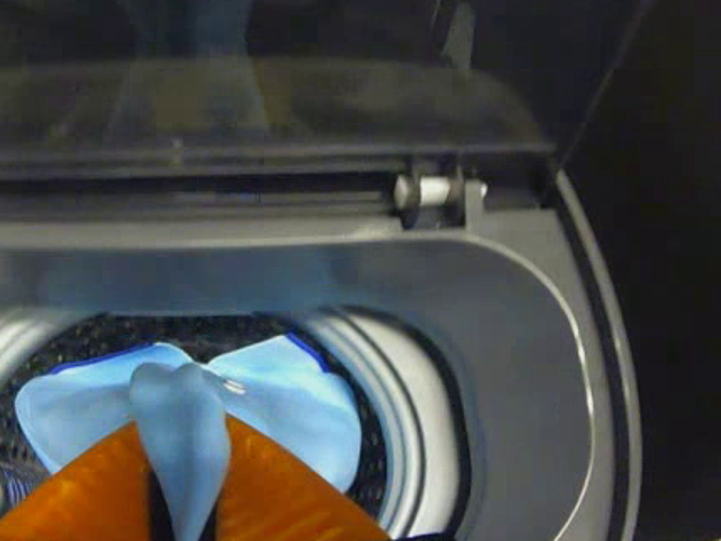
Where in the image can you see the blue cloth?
[184, 417]

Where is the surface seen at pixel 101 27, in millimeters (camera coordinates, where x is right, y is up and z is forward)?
(-84, 94, 154)

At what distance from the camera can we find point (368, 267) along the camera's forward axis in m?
0.250

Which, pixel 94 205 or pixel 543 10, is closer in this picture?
pixel 543 10

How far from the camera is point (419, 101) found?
218 millimetres

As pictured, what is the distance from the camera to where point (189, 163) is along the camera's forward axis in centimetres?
21.5

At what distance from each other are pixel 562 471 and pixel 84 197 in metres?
0.251

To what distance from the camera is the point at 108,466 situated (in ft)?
0.352

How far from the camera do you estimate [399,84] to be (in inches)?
8.20

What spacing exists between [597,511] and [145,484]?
0.629 feet

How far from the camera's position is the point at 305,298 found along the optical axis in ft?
0.871

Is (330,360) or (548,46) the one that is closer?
(548,46)

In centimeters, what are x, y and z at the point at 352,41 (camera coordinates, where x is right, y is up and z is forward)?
(0.1, 9.4, 18.5)

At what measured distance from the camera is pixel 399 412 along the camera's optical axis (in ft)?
0.893

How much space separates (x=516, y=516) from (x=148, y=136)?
0.252 m

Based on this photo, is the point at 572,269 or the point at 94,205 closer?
the point at 94,205

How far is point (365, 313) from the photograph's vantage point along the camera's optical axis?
286 millimetres

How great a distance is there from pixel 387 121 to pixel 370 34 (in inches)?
1.92
